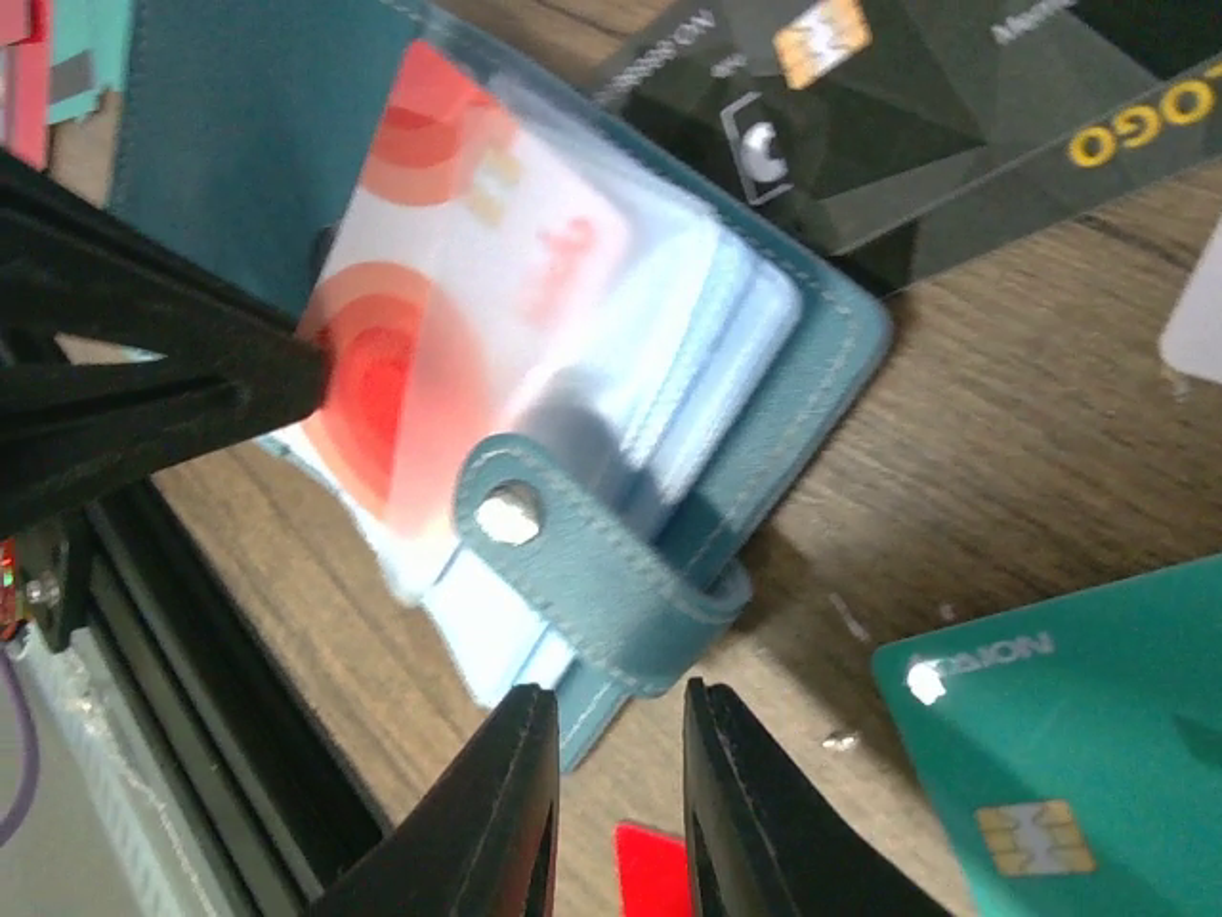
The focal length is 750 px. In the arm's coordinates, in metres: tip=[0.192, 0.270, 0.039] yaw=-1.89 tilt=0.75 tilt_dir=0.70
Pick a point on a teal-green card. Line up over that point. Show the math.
Teal-green card: pixel (1058, 721)
Going straight down, the gripper lands at: (684, 693)
Gap right in the image ≈ 0.045 m
Gap up in the image ≈ 0.004 m
Image right, in the arm's axes = (cos(yaw), sin(yaw)) = (cos(-1.89), sin(-1.89)) = (-0.314, -0.949)
Image up, in the arm's axes = (-sin(yaw), cos(yaw)) = (0.949, -0.314)
Move = gap right · image right + gap up · image up = 0.045 · (-0.314, -0.949) + 0.004 · (0.949, -0.314) = (-0.010, -0.044) m
Goal = tip + move = (0.192, 0.270) + (-0.010, -0.044) = (0.182, 0.226) m
Distance to move = √((-0.010)² + (-0.044)²) = 0.045 m
Lined up before moving (within 0.02 m)? 0.045 ≥ 0.02, so no
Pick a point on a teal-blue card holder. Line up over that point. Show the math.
Teal-blue card holder: pixel (252, 104)
Going straight down, the gripper lands at: (684, 693)
Gap right in the image ≈ -0.108 m
Gap up in the image ≈ 0.107 m
Image right, in the arm's axes = (cos(yaw), sin(yaw)) = (cos(-1.89), sin(-1.89)) = (-0.314, -0.949)
Image up, in the arm's axes = (-sin(yaw), cos(yaw)) = (0.949, -0.314)
Move = gap right · image right + gap up · image up = -0.108 · (-0.314, -0.949) + 0.107 · (0.949, -0.314) = (0.135, 0.069) m
Goal = tip + move = (0.192, 0.270) + (0.135, 0.069) = (0.327, 0.339) m
Distance to move = √(0.135² + 0.069²) = 0.152 m
Lined up before moving (within 0.02 m)? 0.152 ≥ 0.02, so no
